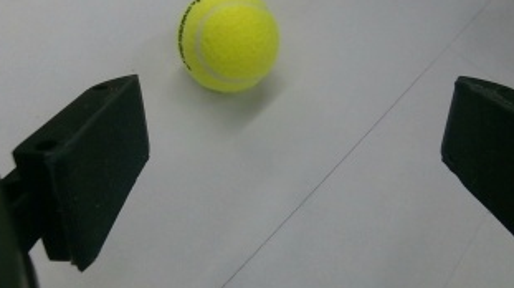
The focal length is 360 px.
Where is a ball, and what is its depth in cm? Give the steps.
Position in the image: (228, 40)
Endpoints: (177, 38), (278, 38)
Span in the image = 278 - 177 = 101 px
True span ≈ 6.2 cm
Depth = focal length · true span / span in the image = 360 · 6.2 / 101 = 22.1 cm
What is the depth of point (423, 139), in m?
0.260
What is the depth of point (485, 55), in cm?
31.7
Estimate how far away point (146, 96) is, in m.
0.243
